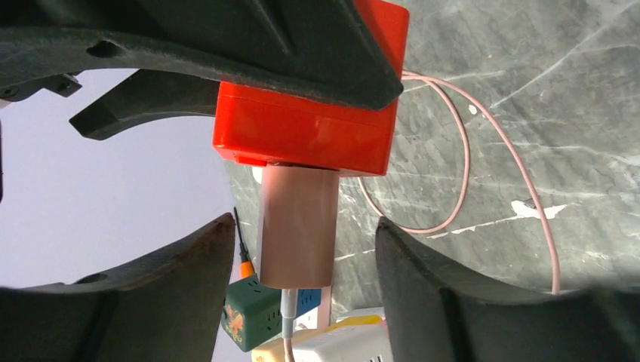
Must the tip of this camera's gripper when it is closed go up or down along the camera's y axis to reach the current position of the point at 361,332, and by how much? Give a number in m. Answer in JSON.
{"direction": "down", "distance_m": 0.084}

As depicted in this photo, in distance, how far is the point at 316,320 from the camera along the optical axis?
49.2 cm

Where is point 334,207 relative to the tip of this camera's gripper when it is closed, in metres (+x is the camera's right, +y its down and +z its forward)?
(0.012, -0.009, -0.033)

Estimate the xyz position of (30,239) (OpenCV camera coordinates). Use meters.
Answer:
(-0.469, 0.092, 0.523)

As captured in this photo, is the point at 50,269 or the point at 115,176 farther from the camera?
the point at 115,176

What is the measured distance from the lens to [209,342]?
114mm

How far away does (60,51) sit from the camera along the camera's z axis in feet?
0.245

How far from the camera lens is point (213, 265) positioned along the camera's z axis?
116 millimetres

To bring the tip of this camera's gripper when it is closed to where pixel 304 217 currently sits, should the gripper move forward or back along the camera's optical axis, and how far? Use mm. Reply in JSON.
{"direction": "back", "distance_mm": 37}

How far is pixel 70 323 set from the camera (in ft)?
0.170

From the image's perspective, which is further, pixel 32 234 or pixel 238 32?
pixel 32 234

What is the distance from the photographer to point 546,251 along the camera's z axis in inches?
8.49

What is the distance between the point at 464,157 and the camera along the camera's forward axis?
25.5 cm

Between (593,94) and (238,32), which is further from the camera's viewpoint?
(593,94)

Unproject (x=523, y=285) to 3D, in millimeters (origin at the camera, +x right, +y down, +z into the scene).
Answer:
(146, 73, 231)

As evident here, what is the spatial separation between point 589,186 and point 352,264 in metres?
0.258

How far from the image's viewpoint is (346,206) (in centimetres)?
39.1

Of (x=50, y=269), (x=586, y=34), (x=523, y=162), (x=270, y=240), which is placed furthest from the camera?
(x=50, y=269)

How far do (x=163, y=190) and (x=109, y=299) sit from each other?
0.655 metres

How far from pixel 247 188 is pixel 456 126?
0.466 meters

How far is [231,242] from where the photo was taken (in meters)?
0.141

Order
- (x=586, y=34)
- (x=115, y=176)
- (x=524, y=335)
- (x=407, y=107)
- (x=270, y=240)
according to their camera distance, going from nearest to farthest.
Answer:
1. (x=524, y=335)
2. (x=270, y=240)
3. (x=586, y=34)
4. (x=407, y=107)
5. (x=115, y=176)

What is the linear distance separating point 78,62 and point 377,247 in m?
0.121

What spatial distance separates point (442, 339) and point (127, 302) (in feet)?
0.214

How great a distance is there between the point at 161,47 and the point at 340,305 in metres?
0.410

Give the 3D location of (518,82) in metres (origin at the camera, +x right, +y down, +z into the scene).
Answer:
(0.133, -0.067, 0.215)

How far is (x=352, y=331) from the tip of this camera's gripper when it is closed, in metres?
0.117
